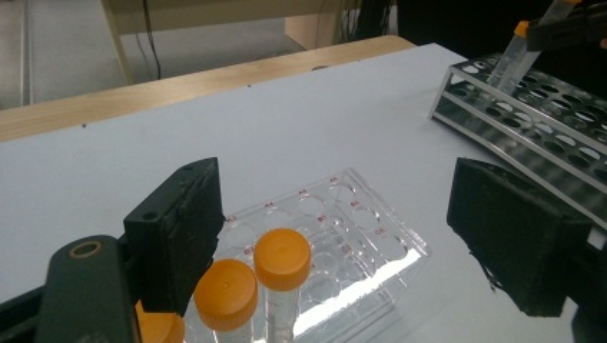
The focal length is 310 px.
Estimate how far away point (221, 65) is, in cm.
190.5
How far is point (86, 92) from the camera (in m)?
1.604
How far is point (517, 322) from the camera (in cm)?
22.3
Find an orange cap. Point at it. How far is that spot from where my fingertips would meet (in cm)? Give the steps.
Where the fingertips would meet: at (331, 177), depth ≈ 11.2 cm
Orange cap: at (281, 256), depth ≈ 11.0 cm
Forward = object depth − fingertip depth = 11.0 − 11.2 = -0.2 cm
Right of the fingertips ≈ -1.8 cm
Down from the fingertips ≈ 2.8 cm
Total distance = √(forward² + right² + down²) = √((-0.2)² + (-1.8)² + 2.8²) = 3.3 cm
